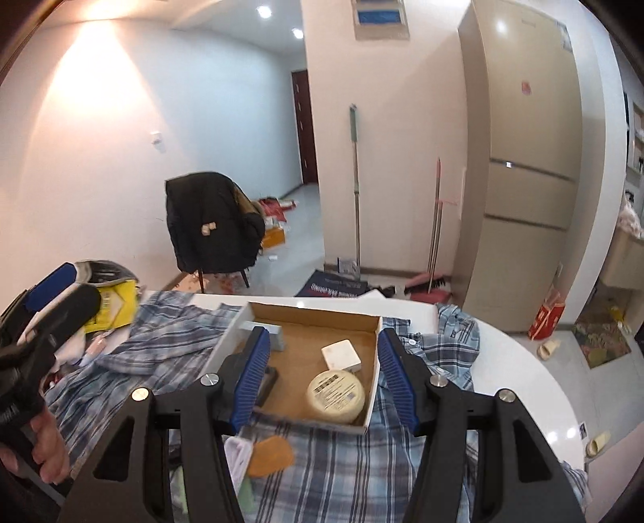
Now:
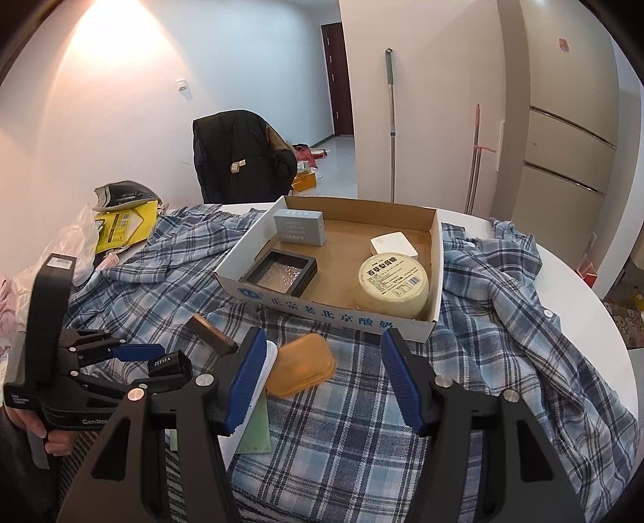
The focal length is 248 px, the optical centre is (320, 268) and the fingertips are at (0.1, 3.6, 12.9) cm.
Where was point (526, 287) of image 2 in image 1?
[459, 377]
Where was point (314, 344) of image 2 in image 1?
[278, 444]
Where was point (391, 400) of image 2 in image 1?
[337, 476]
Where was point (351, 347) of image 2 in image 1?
[307, 440]
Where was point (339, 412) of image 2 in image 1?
[300, 485]
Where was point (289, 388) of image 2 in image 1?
[264, 471]
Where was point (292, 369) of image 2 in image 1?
[264, 460]
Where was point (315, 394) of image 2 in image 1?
[282, 474]
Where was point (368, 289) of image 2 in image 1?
[315, 404]
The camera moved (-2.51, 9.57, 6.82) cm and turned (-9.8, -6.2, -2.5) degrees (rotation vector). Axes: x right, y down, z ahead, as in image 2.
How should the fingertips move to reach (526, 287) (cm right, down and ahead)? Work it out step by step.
Match in image 1: (459, 377)
Lens distortion: too large to triangulate
Depth: about 22.3 cm
Right of the camera: about 24.9 cm
Down from the camera: about 2.2 cm
From the fingertips = (right, down, depth) - fingertips = (24.9, 2.2, 22.3) - (0.1, 3.6, 12.9) = (24.8, -1.4, 9.4) cm
Between the fingers? no
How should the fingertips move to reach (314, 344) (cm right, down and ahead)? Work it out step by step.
Match in image 1: (278, 444)
Lens distortion: too large to triangulate
Depth: about 19.6 cm
Right of the camera: about -0.5 cm
Down from the camera: about 6.2 cm
From the fingertips = (right, down, depth) - fingertips = (-0.5, 6.2, 19.6) - (0.1, 3.6, 12.9) = (-0.6, 2.6, 6.7) cm
Between the fingers? no
